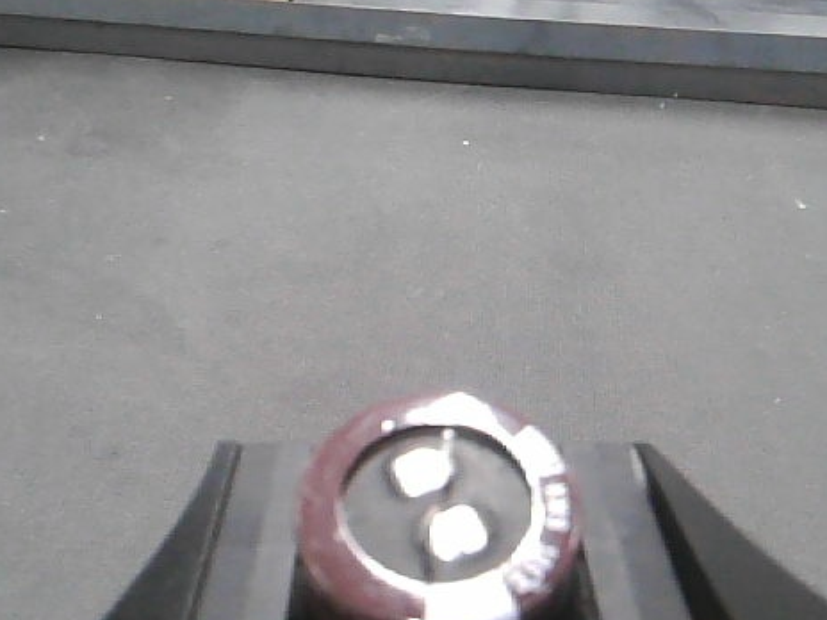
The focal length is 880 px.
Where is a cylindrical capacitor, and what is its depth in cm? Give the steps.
Location: (441, 503)
Edges: (302, 558), (574, 558)
Apparent size = 574 - 302 = 272 px
True size ≈ 2.7 cm
Distance = focal length · true size / apparent size = 880 · 2.7 / 272 = 8.7 cm
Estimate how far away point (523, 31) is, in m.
0.866
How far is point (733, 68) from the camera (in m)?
0.867
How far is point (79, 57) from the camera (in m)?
0.939
